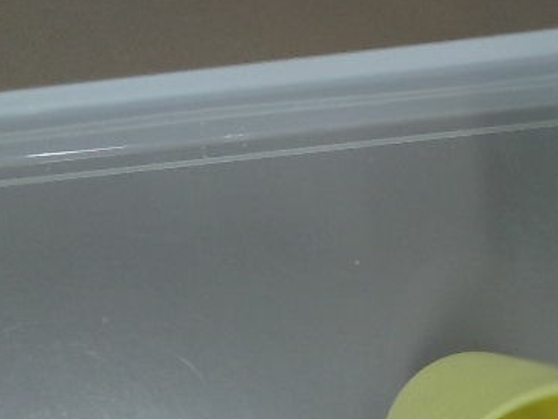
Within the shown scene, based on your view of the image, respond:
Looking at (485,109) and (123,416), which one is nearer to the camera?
(485,109)

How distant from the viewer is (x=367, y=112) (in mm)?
225

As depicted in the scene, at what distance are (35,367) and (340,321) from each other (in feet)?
0.329

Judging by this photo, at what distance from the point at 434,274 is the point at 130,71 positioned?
0.119 metres

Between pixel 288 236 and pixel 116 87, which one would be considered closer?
pixel 116 87

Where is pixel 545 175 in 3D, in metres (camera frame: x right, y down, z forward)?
(0.084, -0.011, 0.219)

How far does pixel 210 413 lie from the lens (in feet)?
0.789

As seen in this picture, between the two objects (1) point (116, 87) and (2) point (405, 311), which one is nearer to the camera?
(1) point (116, 87)

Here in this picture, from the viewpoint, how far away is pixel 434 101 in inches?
8.73

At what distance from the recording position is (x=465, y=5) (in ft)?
0.720

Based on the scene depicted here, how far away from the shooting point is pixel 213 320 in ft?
0.780

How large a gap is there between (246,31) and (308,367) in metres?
0.111

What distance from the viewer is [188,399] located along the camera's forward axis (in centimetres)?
24.1

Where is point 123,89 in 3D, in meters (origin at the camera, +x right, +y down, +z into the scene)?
(-0.029, -0.022, 0.135)

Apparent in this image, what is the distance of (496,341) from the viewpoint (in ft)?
0.741

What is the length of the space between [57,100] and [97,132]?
10.2 centimetres

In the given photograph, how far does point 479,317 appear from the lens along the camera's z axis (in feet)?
0.741

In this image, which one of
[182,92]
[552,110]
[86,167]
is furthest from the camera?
[86,167]

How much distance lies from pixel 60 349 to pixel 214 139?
8.5cm

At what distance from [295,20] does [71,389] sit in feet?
0.461

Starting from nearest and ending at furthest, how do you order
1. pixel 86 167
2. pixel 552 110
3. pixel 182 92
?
pixel 182 92
pixel 552 110
pixel 86 167

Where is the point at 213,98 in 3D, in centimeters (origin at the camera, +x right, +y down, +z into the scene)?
(-1.3, -2.2, 14.0)

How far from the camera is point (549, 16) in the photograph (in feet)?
0.709
